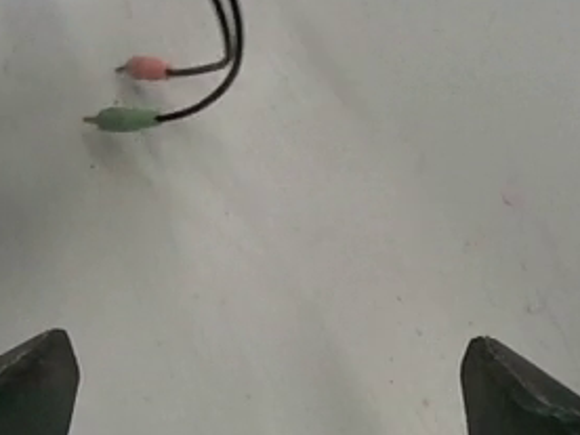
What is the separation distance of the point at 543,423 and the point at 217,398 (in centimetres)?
19.0

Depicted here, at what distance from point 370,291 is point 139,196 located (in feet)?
0.309

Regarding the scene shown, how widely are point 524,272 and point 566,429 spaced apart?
196 millimetres

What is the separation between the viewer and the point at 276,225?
30.2cm

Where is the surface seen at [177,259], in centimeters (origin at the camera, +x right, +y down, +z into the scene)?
(-4.1, 1.6, 30.1)

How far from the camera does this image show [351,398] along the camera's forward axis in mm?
276

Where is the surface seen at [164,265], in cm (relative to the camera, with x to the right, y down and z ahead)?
(-4.5, 1.8, 30.1)

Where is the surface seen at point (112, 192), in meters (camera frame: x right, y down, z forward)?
(-0.067, -0.009, 0.314)

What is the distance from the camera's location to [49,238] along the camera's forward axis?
0.309 m

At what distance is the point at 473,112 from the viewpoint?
310mm

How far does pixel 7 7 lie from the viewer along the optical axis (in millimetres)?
350

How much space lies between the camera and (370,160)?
1.009 ft

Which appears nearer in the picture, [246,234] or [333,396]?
[333,396]

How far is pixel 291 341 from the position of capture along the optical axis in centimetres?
28.6

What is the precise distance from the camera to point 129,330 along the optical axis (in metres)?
0.293

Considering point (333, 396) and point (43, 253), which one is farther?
point (43, 253)

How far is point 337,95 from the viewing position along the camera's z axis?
319 millimetres

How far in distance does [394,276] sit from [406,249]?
0.011m

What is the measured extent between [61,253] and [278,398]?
0.098 m

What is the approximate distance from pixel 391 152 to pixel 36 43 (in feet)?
0.502
